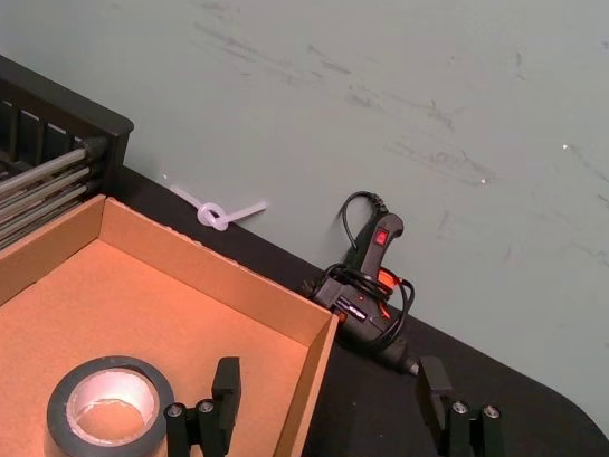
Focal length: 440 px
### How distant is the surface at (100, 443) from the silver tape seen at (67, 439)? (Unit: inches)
0.6 inches

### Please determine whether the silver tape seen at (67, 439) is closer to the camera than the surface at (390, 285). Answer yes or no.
yes

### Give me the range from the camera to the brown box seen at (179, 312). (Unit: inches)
12.6 inches

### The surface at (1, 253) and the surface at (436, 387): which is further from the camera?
the surface at (1, 253)

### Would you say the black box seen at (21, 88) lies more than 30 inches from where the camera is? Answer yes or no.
no

